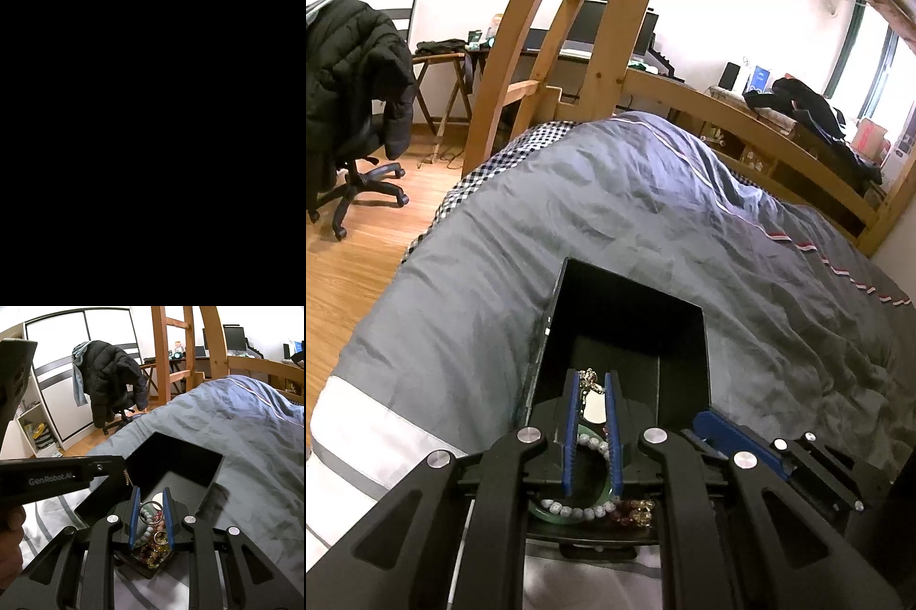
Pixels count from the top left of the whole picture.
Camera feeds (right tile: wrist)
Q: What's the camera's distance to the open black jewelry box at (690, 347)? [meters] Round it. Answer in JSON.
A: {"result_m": 0.22}
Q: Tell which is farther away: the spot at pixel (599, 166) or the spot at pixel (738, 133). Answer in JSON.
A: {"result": "spot at pixel (738, 133)"}
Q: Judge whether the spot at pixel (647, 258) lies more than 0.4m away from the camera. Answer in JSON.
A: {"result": false}
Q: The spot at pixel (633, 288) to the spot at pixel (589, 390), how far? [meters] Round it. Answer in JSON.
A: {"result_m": 0.08}
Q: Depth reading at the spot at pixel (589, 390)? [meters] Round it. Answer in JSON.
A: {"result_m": 0.21}
